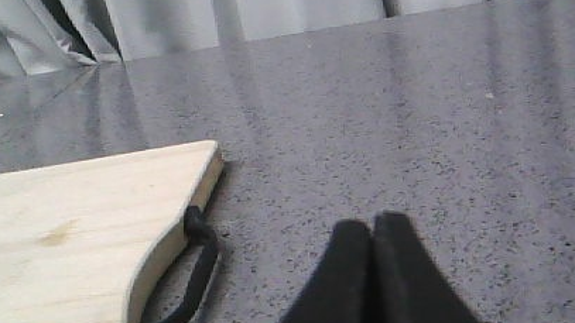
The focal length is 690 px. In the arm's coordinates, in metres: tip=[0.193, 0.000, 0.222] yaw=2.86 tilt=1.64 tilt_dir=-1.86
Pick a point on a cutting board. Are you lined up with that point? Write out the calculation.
Cutting board: at (43, 263)
Going straight down, the gripper lands: below the image
Error right in the image ~ -0.174 m
Error up in the image ~ 0.186 m
Image right, in the arm's axes = (cos(yaw), sin(yaw)) = (cos(2.86), sin(2.86)) = (-0.961, 0.278)
Image up, in the arm's axes = (-sin(yaw), cos(yaw)) = (-0.278, -0.961)
Move = error right * image right + error up * image up = -0.174 * (-0.961, 0.278) + 0.186 * (-0.278, -0.961) = (0.116, -0.227) m
New position = tip + move = (0.193, 0.000) + (0.116, -0.227) = (0.309, -0.227) m
Distance to move = sqrt(0.116**2 + (-0.227)**2) = 0.255 m
Lined up (within 0.02 m)? 0.255 >= 0.02, so no
